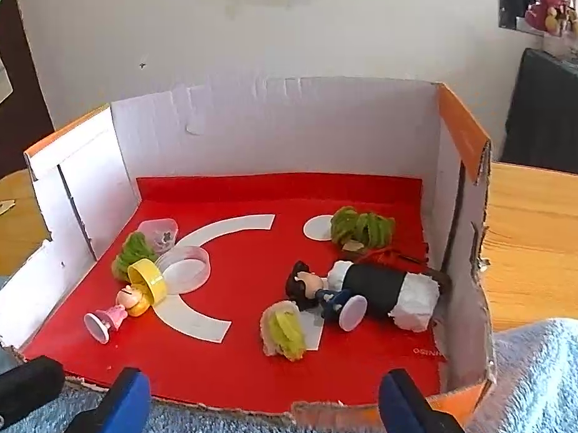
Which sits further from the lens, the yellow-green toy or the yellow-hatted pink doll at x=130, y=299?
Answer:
the yellow-hatted pink doll
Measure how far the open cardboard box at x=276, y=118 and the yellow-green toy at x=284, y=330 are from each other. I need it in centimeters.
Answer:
roughly 17.5 centimetres
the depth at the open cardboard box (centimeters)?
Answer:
roughly 28.7 centimetres
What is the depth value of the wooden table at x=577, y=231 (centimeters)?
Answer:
roughly 26.3 centimetres
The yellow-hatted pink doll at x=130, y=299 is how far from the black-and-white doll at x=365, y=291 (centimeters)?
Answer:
roughly 14.4 centimetres
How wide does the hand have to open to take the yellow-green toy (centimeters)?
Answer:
roughly 2.3 centimetres
